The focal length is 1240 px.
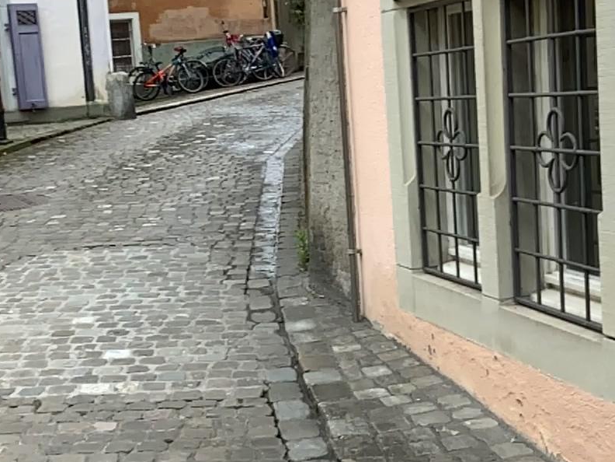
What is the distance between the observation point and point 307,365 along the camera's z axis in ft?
14.2

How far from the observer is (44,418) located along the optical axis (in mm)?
3972

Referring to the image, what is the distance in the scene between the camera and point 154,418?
3935mm

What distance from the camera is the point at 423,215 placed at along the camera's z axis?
4.26 meters

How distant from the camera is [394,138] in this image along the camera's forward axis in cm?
436

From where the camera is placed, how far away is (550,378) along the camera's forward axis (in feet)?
10.9

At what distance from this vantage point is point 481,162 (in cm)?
367
